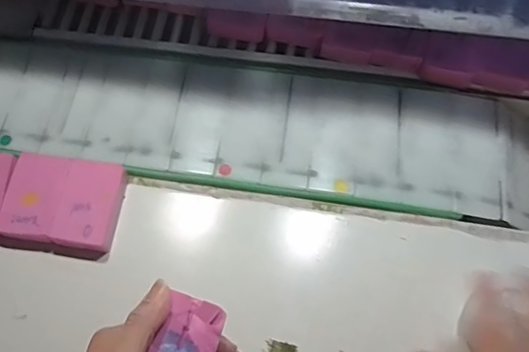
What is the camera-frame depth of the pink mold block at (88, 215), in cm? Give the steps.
Edges: (99, 162), (80, 257)
Physical size across the line of sight ≈ 7.8 cm
Apparent size = sqrt((99 - 80)^2 + (257 - 162)^2) = 97 px
Focal length ≈ 510 px
Distance from the camera = focal length * physical size / apparent size = 510 * 7.8 / 97 = 41.0 cm
